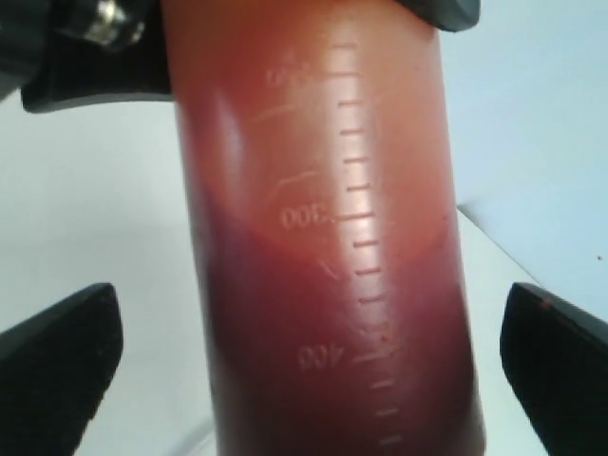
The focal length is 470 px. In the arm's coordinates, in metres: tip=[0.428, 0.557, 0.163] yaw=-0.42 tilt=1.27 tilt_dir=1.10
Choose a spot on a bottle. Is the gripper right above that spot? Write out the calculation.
Bottle: pixel (311, 111)
Where the gripper would land: (309, 340)
Gap right in the image: about -0.012 m
Gap up in the image: about -0.003 m
Image right, in the arm's axes = (cos(yaw), sin(yaw)) = (cos(-0.42), sin(-0.42)) = (0.913, -0.408)
Image up, in the arm's axes = (-sin(yaw), cos(yaw)) = (0.408, 0.913)
Move = gap right * image right + gap up * image up = -0.012 * (0.913, -0.408) + (-0.003) * (0.408, 0.913) = (-0.012, 0.002) m
Goal = tip + move = (0.428, 0.557) + (-0.012, 0.002) = (0.416, 0.559) m
Length of the move = sqrt((-0.012)^2 + 0.002^2) = 0.012 m
Lined up (within 0.02 m)? 0.012 < 0.02, so yes
